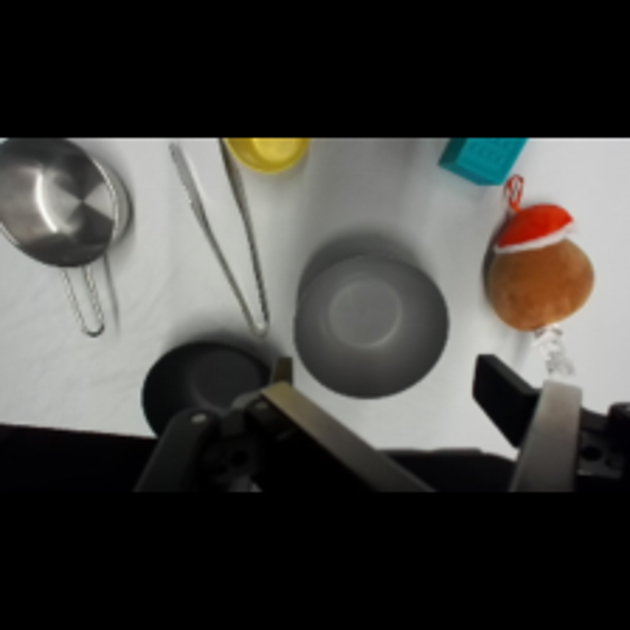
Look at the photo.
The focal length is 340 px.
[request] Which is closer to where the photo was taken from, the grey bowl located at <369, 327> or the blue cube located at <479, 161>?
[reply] the blue cube
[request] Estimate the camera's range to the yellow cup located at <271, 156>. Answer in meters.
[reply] 0.376m
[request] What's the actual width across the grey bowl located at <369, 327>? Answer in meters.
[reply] 0.175m
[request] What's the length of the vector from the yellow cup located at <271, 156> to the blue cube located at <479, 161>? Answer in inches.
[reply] 8.5in
